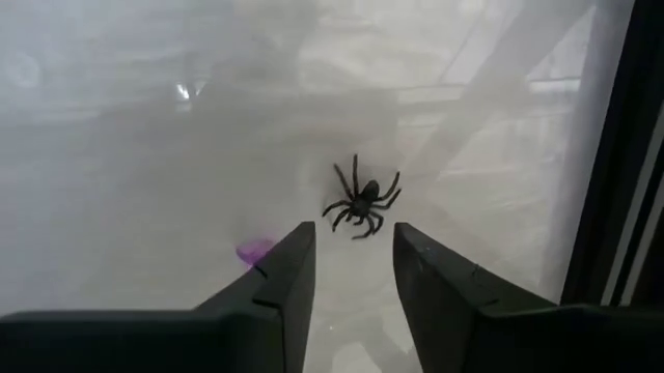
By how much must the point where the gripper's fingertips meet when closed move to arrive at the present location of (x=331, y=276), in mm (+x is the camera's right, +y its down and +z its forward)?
(-10, 18, 31)

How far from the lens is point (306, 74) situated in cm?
10.8

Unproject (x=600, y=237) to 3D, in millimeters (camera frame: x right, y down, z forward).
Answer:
(125, 24, 155)

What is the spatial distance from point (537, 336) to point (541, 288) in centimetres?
15.2

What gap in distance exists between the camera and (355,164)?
0.123 metres

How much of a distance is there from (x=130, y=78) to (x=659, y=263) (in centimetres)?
23.6

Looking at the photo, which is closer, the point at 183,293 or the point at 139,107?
the point at 139,107

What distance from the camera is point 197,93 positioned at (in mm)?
103

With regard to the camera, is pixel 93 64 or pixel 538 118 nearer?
pixel 93 64

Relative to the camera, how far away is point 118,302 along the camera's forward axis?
4.84 inches

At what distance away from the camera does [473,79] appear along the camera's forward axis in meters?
0.121

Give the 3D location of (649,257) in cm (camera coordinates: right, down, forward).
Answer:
(15.2, 3.4, 15.9)

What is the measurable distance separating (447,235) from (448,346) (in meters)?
0.080

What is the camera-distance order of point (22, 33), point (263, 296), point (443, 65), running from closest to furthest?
1. point (263, 296)
2. point (22, 33)
3. point (443, 65)

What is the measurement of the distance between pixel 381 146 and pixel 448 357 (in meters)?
0.073

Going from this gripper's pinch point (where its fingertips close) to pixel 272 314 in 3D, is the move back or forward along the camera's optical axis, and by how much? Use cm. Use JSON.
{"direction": "back", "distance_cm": 5.4}

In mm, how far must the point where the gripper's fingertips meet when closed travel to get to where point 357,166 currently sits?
30

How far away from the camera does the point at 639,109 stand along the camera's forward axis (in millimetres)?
130

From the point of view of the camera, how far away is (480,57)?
11.8 cm

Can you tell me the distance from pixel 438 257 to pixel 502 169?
7.7 centimetres

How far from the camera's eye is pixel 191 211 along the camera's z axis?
11.6 cm

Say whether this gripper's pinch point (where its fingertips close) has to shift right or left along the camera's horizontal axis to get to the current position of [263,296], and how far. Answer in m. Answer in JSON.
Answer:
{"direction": "left", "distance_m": 0.023}

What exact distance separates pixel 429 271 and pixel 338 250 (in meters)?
0.061

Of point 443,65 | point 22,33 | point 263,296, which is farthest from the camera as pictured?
point 443,65

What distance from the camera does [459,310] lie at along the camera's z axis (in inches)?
2.61

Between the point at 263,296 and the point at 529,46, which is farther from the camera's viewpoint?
the point at 529,46

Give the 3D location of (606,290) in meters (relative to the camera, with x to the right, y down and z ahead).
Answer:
(0.136, 0.051, 0.165)
